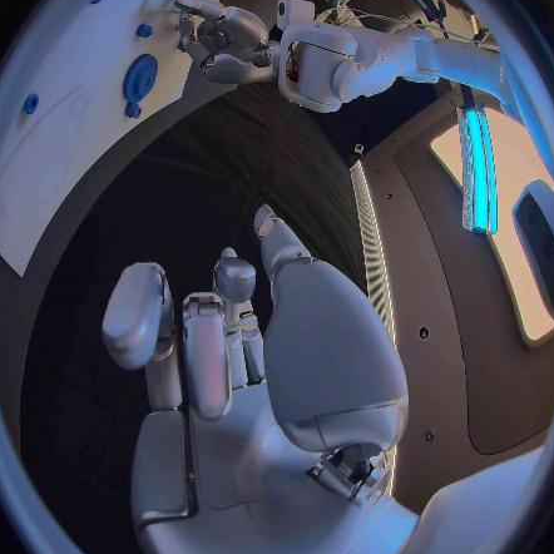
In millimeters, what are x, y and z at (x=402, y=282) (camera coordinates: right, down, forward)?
(1170, 33, 1315)

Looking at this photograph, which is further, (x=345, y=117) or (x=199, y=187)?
(x=345, y=117)

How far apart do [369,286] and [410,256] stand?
0.487 m

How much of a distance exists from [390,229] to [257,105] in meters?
1.738

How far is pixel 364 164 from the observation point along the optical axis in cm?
249.5

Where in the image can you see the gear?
[138, 78]

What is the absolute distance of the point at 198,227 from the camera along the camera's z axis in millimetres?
710

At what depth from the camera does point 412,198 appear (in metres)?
1.478

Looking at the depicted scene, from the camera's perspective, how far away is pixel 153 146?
623mm

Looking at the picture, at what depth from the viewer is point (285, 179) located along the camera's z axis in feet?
3.951

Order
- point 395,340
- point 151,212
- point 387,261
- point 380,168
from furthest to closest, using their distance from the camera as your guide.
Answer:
point 380,168 → point 387,261 → point 395,340 → point 151,212

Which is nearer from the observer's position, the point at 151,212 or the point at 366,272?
the point at 151,212

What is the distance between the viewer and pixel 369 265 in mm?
1654

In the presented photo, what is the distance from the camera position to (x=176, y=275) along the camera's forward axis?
0.605 m

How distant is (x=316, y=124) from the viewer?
219.0 centimetres

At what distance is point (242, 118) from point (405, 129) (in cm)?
254.6

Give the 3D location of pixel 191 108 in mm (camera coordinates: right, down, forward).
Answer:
(-234, -376, 344)

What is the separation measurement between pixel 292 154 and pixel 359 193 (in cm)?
135.1
